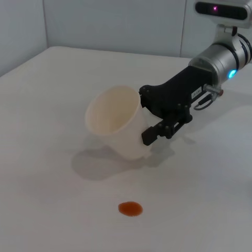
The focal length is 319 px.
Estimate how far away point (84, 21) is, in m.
0.895
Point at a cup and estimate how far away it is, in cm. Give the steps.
Position in the image: (112, 121)
Opposite edges: (106, 90), (128, 159)
Size in pixels = sqrt((128 - 106)^2 + (159 - 90)^2) = 72 px
Real size: about 9.7 cm
Distance = focal length * real size / size in pixels = 319 * 9.7 / 72 = 43.0 cm
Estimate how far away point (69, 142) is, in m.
0.482
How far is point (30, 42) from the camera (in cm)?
84.6
